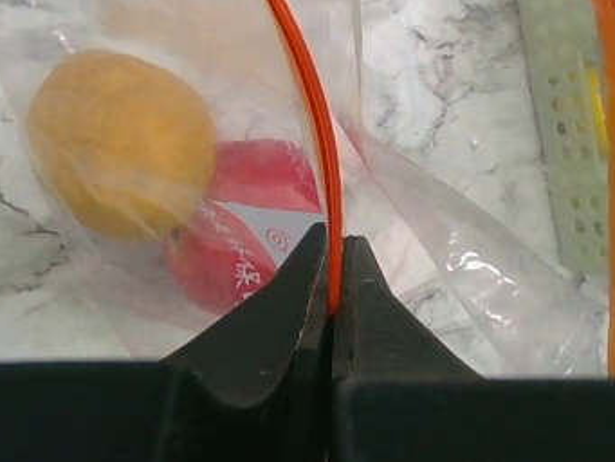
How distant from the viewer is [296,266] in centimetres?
12.1

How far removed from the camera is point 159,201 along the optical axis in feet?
0.902

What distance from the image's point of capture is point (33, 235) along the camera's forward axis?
31.3cm

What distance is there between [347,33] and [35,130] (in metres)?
0.162

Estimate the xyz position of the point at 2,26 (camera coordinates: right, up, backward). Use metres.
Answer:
(-0.129, 0.087, -0.302)

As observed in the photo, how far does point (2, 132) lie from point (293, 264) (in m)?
0.227

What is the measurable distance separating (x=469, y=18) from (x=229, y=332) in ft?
1.144

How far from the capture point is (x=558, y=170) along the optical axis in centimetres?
41.2

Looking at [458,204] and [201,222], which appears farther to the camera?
[458,204]

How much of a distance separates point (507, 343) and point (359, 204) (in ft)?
0.418

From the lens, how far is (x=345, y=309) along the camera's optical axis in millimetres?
101

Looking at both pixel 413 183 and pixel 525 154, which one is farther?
pixel 525 154

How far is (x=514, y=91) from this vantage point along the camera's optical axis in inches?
16.26

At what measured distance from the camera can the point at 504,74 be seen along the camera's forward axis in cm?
40.8

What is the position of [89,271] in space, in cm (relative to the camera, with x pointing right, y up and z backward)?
(-9.5, -1.7, -32.1)

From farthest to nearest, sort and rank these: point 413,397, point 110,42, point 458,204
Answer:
point 458,204, point 110,42, point 413,397

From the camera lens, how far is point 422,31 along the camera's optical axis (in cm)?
38.5

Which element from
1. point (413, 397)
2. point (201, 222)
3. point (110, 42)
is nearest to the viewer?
point (413, 397)

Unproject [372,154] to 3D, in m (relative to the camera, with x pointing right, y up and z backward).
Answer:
(0.035, 0.041, -0.376)

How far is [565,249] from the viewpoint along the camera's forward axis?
425mm

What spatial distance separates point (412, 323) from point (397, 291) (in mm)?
297

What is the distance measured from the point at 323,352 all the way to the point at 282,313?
12 mm

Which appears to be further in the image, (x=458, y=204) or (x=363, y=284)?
(x=458, y=204)
